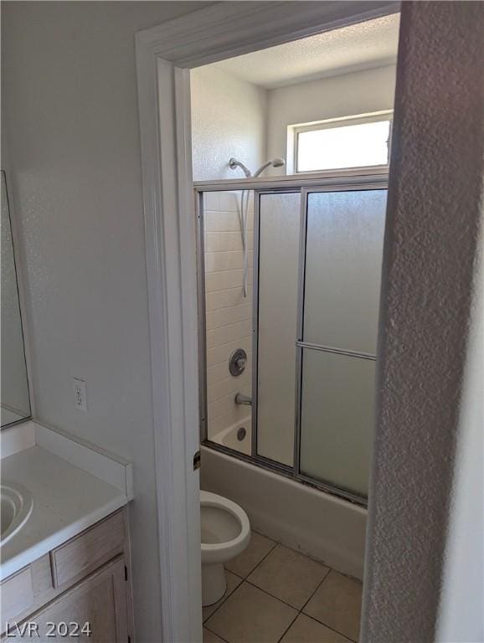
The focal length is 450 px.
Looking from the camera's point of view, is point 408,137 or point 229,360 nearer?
point 408,137

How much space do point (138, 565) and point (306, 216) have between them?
1.61 m

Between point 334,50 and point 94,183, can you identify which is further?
point 334,50

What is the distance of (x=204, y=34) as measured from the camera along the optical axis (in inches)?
40.3

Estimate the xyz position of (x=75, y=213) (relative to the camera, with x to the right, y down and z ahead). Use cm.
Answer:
(-52, -34, 140)

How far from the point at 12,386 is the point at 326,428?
146 cm

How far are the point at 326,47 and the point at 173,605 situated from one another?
254 cm

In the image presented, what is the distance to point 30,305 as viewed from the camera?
1656 mm

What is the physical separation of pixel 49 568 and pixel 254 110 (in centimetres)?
270

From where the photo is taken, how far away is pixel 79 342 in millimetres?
1523

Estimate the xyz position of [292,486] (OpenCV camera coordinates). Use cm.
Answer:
(26, 83, 229)

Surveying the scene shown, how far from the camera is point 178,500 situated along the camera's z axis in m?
1.41

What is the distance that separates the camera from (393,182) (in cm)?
53

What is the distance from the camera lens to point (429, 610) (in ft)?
1.91

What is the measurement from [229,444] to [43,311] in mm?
1615

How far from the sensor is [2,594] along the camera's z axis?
1.17m

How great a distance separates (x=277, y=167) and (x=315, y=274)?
45.5 inches

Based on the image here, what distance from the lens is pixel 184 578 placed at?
1495 millimetres

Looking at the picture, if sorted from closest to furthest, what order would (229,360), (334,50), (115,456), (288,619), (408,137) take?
(408,137) → (115,456) → (288,619) → (334,50) → (229,360)

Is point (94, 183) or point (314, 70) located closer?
point (94, 183)

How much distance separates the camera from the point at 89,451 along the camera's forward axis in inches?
60.7

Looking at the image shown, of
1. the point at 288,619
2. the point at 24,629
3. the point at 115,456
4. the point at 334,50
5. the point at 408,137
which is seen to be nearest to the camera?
the point at 408,137

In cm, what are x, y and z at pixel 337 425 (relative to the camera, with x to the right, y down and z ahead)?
(48, 52, 228)
